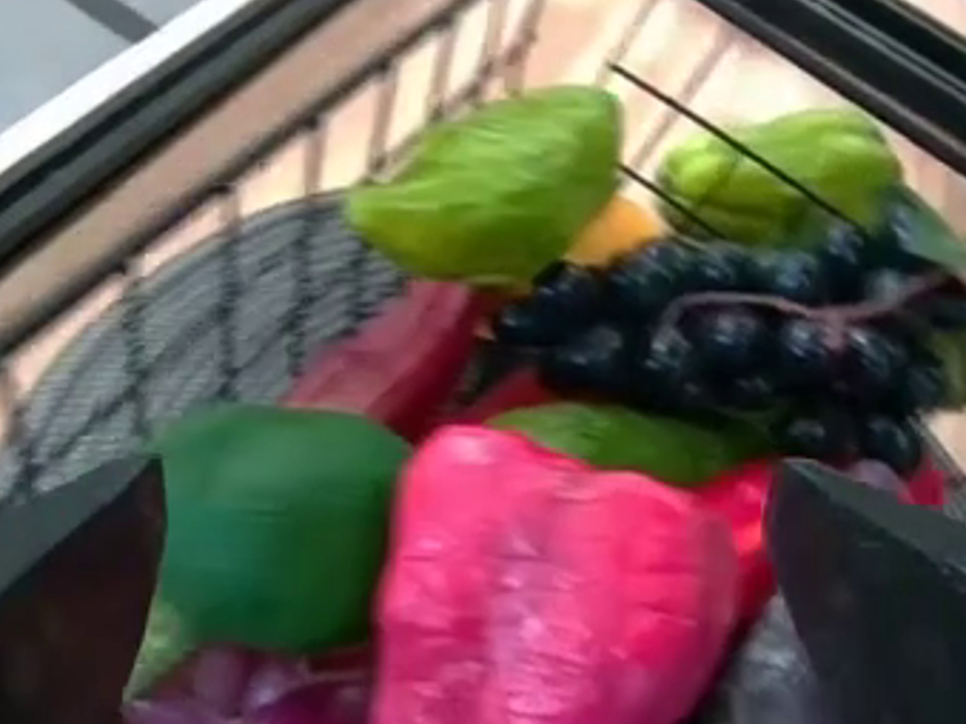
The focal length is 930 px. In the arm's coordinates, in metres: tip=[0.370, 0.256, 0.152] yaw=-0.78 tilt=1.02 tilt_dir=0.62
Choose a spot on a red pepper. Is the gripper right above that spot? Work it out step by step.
Red pepper: at (557, 600)
Where the gripper would land: (324, 722)
Offset right in the image ~ 0.025 m
Offset up in the image ~ 0.005 m
Image right, in the arm's axes = (cos(yaw), sin(yaw)) = (cos(-0.78), sin(-0.78)) = (0.711, -0.703)
Image up, in the arm's axes = (-sin(yaw), cos(yaw)) = (0.703, 0.711)
Move = offset right * image right + offset up * image up = 0.025 * (0.711, -0.703) + 0.005 * (0.703, 0.711) = (0.021, -0.014) m
New position = tip + move = (0.370, 0.256) + (0.021, -0.014) = (0.391, 0.242) m
Length of the move = sqrt(0.021**2 + (-0.014)**2) = 0.025 m
Lined up (within 0.02 m)? 0.025 >= 0.02, so no
